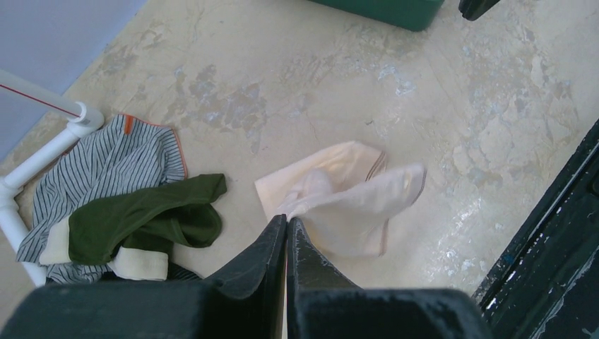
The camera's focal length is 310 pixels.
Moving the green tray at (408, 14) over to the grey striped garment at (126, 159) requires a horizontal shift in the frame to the left.
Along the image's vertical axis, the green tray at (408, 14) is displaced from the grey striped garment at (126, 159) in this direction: up.
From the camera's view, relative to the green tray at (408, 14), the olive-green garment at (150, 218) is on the left.
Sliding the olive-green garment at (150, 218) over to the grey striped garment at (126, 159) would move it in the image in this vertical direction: up.
